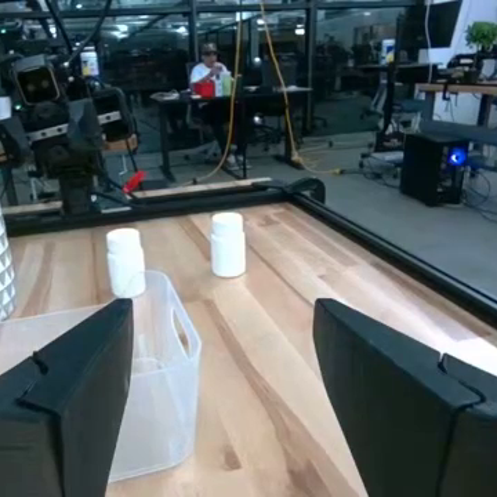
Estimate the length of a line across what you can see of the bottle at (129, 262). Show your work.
Physical size ≈ 3.9 cm
Edges: (108, 264), (143, 261)
Size in pixels = √((143 - 108)² + (264 - 261)²) = 35 px
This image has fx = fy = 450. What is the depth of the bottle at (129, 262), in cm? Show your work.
Depth = focal length · physical size / size in pixels = 450 · 3.9 / 35 = 50.1 cm
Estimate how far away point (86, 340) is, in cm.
8.1
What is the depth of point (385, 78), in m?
3.895
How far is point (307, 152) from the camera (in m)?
4.673
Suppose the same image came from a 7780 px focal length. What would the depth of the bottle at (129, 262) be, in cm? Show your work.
Depth = focal length · physical size / size in pixels = 7780 · 3.9 / 35 = 866.9 cm
